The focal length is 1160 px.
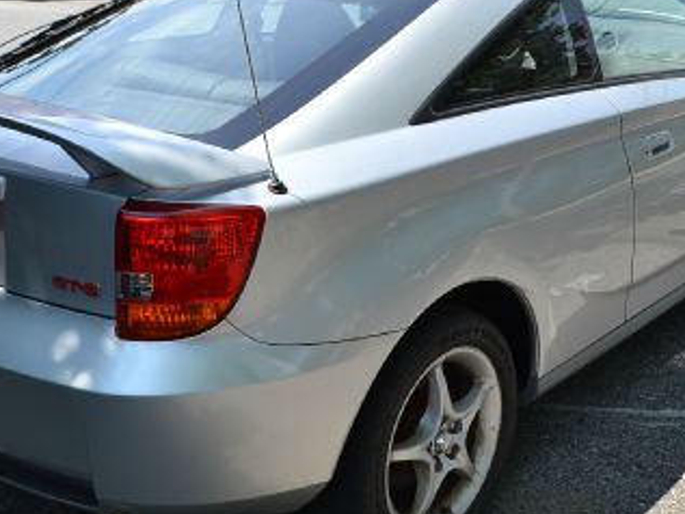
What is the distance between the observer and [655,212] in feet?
12.5

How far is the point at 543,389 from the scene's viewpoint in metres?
3.50

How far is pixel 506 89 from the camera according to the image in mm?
3296

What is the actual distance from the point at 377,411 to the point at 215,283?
58 cm

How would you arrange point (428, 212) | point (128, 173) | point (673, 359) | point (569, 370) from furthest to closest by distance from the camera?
1. point (673, 359)
2. point (569, 370)
3. point (428, 212)
4. point (128, 173)

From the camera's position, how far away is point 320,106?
285cm

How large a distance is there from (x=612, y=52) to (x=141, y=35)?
1538 mm

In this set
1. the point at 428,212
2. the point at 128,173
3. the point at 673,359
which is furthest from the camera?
the point at 673,359

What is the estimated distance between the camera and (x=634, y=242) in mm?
3704

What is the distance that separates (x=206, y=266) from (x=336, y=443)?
55cm

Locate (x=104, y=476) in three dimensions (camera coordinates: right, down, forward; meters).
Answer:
(-0.52, 0.48, 2.59)

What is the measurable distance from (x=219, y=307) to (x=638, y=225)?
171cm

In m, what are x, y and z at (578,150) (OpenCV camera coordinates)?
(0.69, -0.31, 3.39)

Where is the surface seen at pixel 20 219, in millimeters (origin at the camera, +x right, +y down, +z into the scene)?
(-746, -89, 2703)

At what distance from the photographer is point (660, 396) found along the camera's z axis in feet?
13.5

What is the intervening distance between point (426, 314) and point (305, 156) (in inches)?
21.6

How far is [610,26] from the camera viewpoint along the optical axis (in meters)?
3.84

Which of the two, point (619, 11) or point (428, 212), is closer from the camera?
point (428, 212)

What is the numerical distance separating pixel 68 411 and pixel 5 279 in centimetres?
40

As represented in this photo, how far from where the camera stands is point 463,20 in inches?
126

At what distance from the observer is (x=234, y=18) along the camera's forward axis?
11.6ft

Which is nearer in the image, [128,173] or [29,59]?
[128,173]

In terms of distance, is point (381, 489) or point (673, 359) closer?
point (381, 489)
